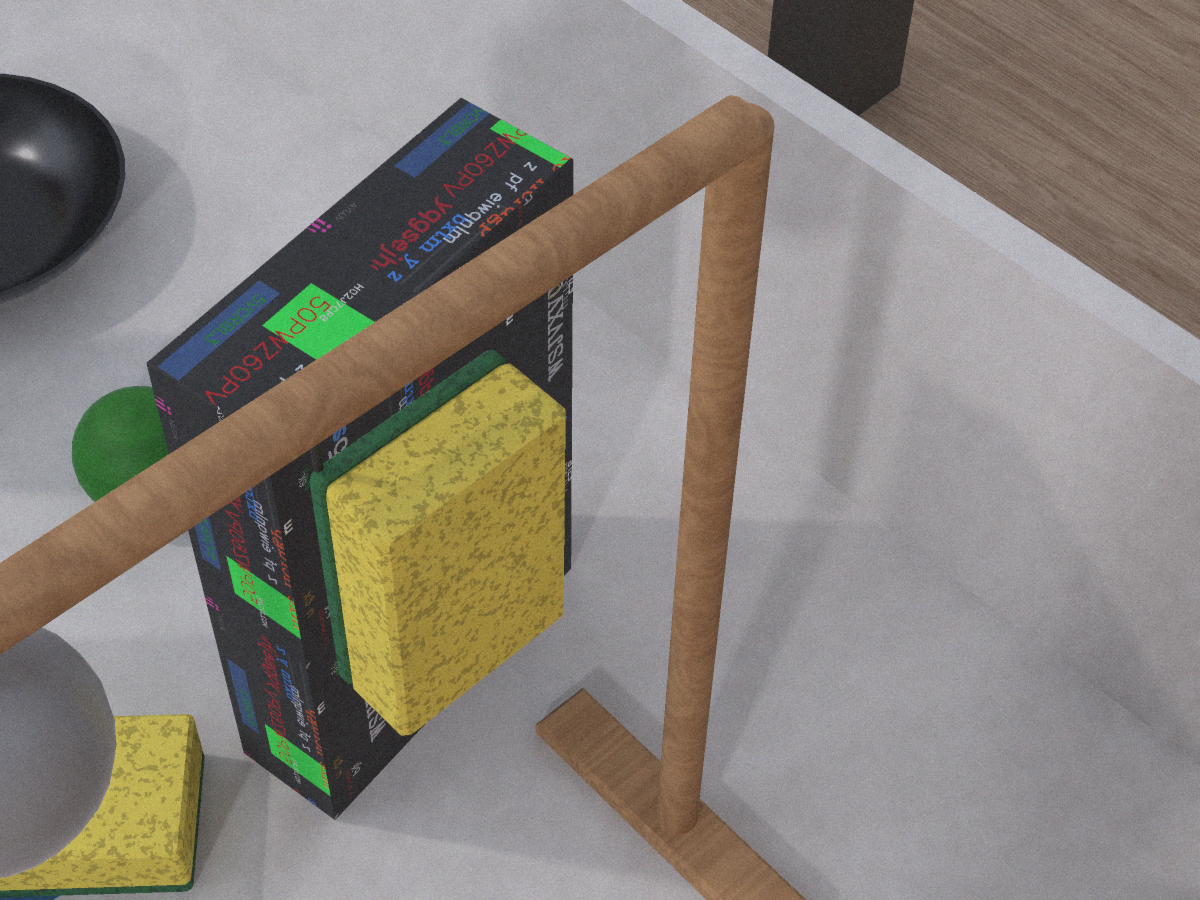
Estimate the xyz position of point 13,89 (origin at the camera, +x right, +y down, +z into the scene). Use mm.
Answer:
(-340, -209, 1181)

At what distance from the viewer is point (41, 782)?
0.49 meters

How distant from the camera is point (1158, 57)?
87.87 inches

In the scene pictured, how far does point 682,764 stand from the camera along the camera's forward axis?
34.24 inches

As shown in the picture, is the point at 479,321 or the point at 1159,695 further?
the point at 1159,695

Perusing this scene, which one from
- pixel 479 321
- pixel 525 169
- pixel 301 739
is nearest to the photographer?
pixel 479 321

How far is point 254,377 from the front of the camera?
0.73m

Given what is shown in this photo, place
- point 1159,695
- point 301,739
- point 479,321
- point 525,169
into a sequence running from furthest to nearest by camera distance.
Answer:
point 1159,695 → point 301,739 → point 525,169 → point 479,321

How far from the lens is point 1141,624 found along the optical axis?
3.054 ft

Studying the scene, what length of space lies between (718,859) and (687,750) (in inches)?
3.15

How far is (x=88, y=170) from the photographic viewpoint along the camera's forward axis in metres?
1.17

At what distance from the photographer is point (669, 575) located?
3.354ft

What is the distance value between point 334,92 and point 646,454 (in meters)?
0.32

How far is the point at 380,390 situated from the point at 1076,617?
0.53m

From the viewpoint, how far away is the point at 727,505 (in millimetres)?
727

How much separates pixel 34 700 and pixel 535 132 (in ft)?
2.08

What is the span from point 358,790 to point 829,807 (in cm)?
21.8

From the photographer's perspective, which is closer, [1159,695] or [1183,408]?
[1183,408]

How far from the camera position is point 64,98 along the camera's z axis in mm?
1173

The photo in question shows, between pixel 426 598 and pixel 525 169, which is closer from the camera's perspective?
pixel 426 598

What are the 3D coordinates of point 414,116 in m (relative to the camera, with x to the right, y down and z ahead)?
(-0.106, -0.190, 1.162)

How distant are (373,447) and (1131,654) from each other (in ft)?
1.69

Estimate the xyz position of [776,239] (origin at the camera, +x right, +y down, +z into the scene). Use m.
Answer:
(0.084, -0.100, 0.969)
